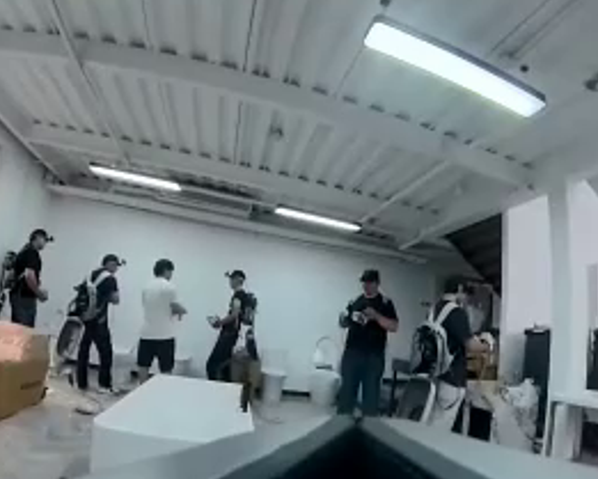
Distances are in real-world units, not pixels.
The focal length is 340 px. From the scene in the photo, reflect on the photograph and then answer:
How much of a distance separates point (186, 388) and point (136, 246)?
285.7 centimetres

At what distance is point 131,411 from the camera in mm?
1604

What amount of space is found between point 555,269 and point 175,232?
448.8 cm

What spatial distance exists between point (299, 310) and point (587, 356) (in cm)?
349.4

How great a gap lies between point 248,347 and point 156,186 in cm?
230.0

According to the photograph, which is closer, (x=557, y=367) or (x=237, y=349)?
(x=557, y=367)

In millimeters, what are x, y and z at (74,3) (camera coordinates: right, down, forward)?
(-1575, -1599, 1954)

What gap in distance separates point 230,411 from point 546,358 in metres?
2.675

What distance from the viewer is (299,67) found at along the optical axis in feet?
7.800

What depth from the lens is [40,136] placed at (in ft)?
12.166

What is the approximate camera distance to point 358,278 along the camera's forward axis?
16.138 feet

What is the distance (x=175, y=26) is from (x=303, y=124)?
54.03 inches

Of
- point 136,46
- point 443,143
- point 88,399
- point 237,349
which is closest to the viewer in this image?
point 136,46

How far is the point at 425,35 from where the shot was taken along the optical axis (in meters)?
1.525

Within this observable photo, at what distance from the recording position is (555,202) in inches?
99.17

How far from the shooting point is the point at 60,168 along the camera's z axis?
4443 millimetres

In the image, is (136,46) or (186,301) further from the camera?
(186,301)

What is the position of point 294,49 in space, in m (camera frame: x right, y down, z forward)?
(-0.056, -1.289, 2.205)

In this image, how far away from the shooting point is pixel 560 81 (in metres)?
1.838

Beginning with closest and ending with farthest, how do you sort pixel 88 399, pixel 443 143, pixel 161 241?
pixel 443 143
pixel 88 399
pixel 161 241

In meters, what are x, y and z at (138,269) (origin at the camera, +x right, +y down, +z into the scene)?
(-2.177, 0.390, 4.571)

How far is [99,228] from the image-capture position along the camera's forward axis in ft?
14.985

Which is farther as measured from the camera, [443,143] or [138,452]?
[443,143]
